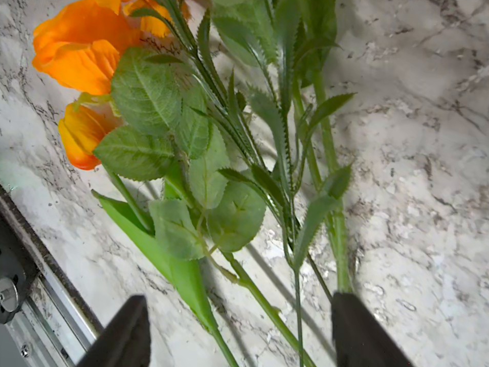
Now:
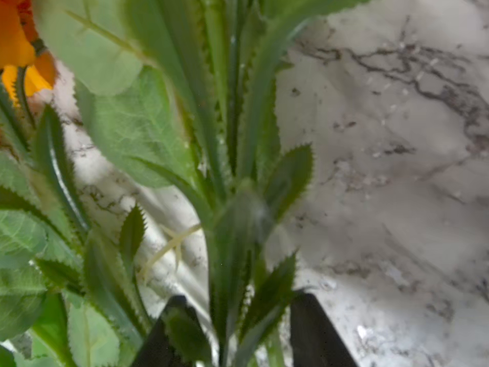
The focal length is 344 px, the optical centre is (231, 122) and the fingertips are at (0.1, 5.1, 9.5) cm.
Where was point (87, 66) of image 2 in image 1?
out of view
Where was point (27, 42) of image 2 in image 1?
out of view
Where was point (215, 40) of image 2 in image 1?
out of view
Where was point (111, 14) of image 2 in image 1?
out of view
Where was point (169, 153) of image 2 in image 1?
[267, 43]
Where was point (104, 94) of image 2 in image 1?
[230, 7]
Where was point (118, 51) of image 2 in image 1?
out of view
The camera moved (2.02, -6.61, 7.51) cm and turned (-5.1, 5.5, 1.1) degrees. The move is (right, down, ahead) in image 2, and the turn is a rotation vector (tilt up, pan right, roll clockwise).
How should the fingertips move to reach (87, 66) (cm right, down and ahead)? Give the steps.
In image 1: out of view, so can't triangulate
Depth: about 9.1 cm
Right of the camera = (x - centre x) * depth / focal length = (87 - 231) * 9.1 / 344 = -3.8 cm
Down from the camera = (y - centre y) * depth / focal length = (66 - 122) * 9.1 / 344 = -1.5 cm
Offset = (right, down, depth) - fingertips = (-3.8, -1.5, 9.1) - (0.1, 5.1, 9.5) = (-3.9, -6.6, -0.4) cm
Is that point where the fingertips would close? no
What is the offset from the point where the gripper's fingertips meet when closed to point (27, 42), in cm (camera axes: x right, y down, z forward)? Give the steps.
In image 1: out of view, so can't triangulate
Depth: about 10.3 cm
Right of the camera: about -6.2 cm
Down from the camera: about -2.2 cm
Offset = (right, down, depth) - fingertips = (-6.2, -2.2, 10.3) - (0.1, 5.1, 9.5) = (-6.3, -7.3, 0.8) cm
Is that point where the fingertips would close? no
